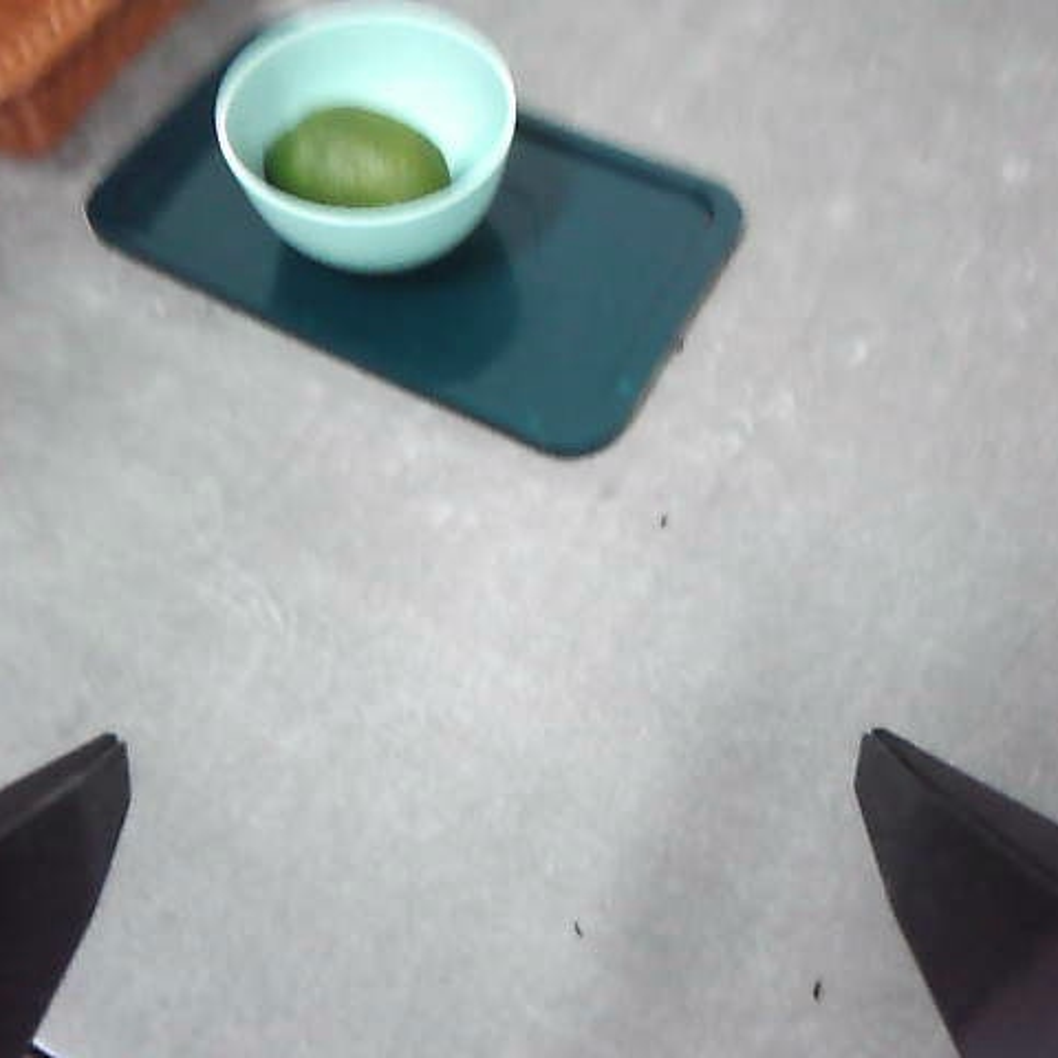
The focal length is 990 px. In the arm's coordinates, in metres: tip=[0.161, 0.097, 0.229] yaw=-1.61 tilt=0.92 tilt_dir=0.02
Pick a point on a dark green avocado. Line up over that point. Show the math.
Dark green avocado: pixel (355, 159)
Where the gripper would land: (536, 988)
Offset right in the image ~ -0.069 m
Offset up in the image ~ 0.296 m
Image right, in the arm's axes = (cos(yaw), sin(yaw)) = (cos(-1.61), sin(-1.61)) = (-0.039, -0.999)
Image up, in the arm's axes = (-sin(yaw), cos(yaw)) = (0.999, -0.039)
Move = offset right * image right + offset up * image up = -0.069 * (-0.039, -0.999) + 0.296 * (0.999, -0.039) = (0.298, 0.057) m
Target = tip + move = (0.161, 0.097) + (0.298, 0.057) = (0.459, 0.154) m
Length of the move = sqrt(0.298**2 + 0.057**2) = 0.303 m
Lined up before the move (within 0.02 m)? 0.303 >= 0.02, so no
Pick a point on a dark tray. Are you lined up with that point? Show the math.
Dark tray: pixel (583, 307)
Where the gripper would land: (536, 988)
Offset right in the image ~ 0.023 m
Offset up in the image ~ 0.265 m
Image right, in the arm's axes = (cos(yaw), sin(yaw)) = (cos(-1.61), sin(-1.61)) = (-0.039, -0.999)
Image up, in the arm's axes = (-sin(yaw), cos(yaw)) = (0.999, -0.039)
Move = offset right * image right + offset up * image up = 0.023 * (-0.039, -0.999) + 0.265 * (0.999, -0.039) = (0.264, -0.033) m
Target = tip + move = (0.161, 0.097) + (0.264, -0.033) = (0.425, 0.064) m
Length of the move = sqrt(0.264**2 + (-0.033)**2) = 0.266 m
Lined up (within 0.02 m)? 0.266 >= 0.02, so no
